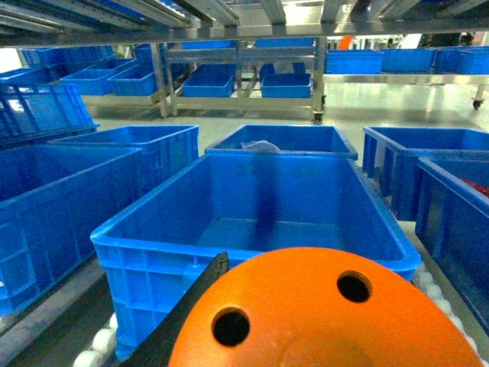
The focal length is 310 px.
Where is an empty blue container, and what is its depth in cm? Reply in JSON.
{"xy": [153, 245], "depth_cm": 29.3}
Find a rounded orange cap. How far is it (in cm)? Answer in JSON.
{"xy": [320, 314], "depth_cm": 6.6}
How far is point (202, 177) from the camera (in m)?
0.64
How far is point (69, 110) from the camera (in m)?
1.12
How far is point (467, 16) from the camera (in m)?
0.84
